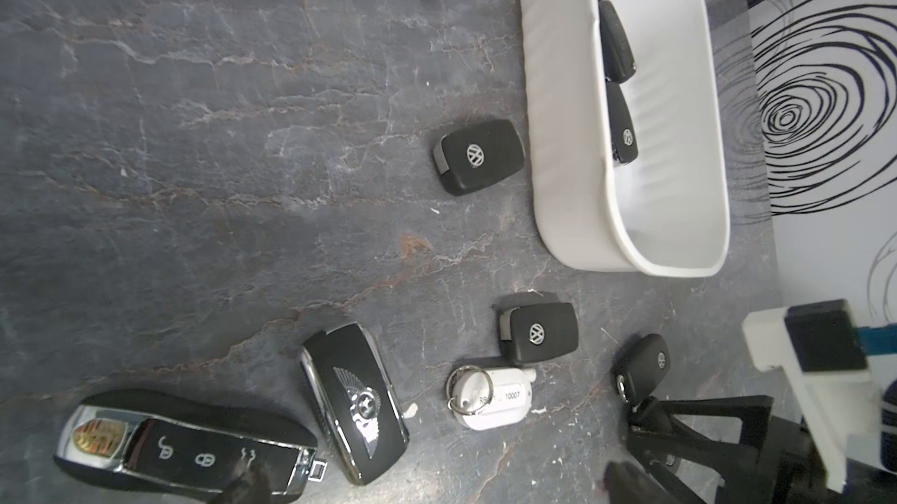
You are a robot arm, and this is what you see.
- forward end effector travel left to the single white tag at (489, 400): 3 in
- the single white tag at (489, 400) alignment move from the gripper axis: 1 in to the right, 2 in down
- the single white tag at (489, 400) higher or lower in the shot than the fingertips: higher
